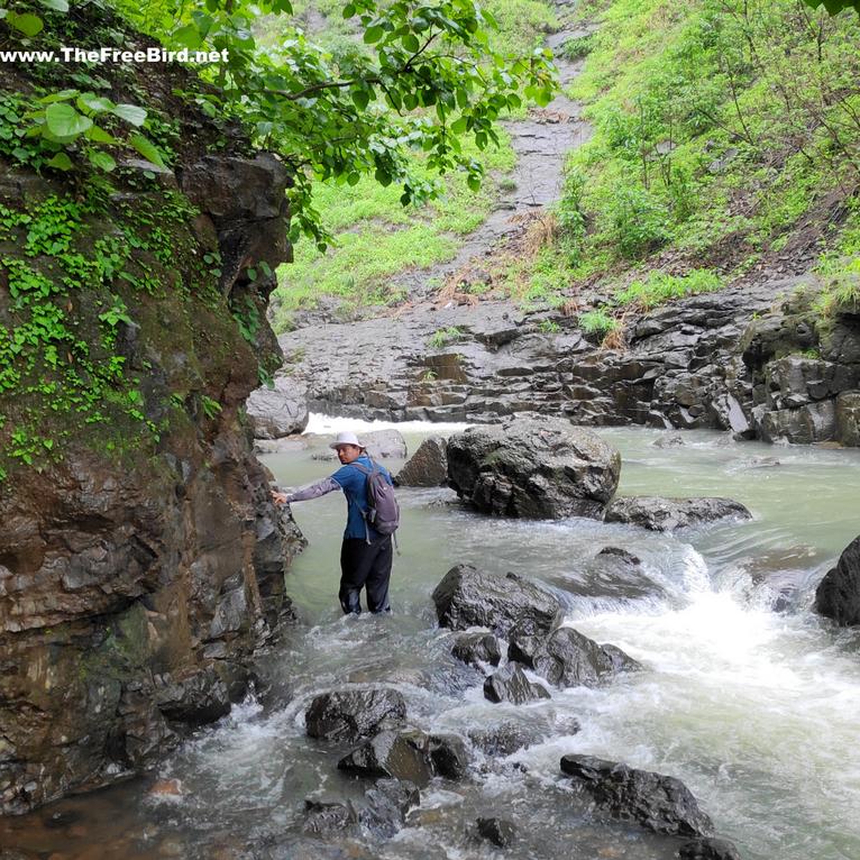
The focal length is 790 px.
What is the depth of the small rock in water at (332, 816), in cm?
394.1
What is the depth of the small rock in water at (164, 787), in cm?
423.8
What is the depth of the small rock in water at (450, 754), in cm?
452.0
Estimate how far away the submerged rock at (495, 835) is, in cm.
387.5
